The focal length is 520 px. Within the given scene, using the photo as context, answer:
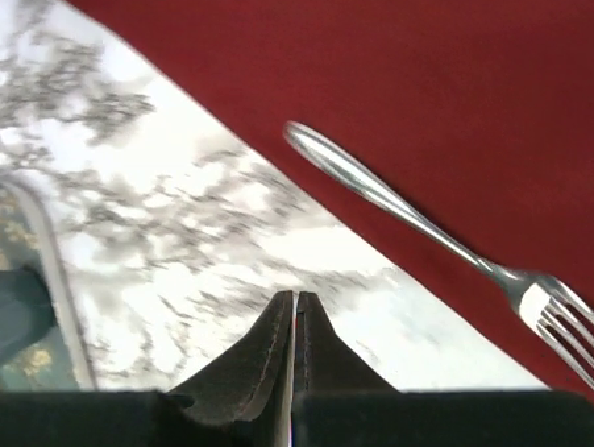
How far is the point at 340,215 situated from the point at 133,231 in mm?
168

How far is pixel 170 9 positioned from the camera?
11.62 inches

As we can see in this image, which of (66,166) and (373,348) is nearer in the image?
(373,348)

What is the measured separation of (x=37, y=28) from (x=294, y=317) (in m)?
0.339

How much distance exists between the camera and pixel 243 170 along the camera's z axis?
300 mm

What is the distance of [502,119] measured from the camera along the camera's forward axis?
0.214 metres

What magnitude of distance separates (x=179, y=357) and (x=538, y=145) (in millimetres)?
283

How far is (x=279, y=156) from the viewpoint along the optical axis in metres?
0.282

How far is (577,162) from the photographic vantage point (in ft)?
0.666

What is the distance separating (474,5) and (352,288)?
0.491ft

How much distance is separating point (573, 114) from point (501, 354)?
0.380 feet

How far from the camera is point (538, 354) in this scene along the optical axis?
0.765ft

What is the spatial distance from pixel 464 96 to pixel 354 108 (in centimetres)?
5.3

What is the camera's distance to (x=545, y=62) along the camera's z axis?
200 millimetres

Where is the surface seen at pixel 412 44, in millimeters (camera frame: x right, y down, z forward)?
(51, -79, 227)

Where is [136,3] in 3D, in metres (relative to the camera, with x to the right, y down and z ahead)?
(-0.094, -0.128, 0.307)

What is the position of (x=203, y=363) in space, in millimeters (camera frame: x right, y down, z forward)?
(-66, 99, 367)

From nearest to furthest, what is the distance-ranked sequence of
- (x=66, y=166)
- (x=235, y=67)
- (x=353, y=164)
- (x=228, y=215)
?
(x=353, y=164), (x=235, y=67), (x=228, y=215), (x=66, y=166)

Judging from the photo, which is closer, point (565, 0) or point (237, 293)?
point (565, 0)

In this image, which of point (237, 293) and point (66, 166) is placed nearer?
point (237, 293)

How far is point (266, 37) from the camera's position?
267 mm

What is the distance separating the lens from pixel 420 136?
237mm

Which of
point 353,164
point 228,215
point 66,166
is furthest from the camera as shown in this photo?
point 66,166
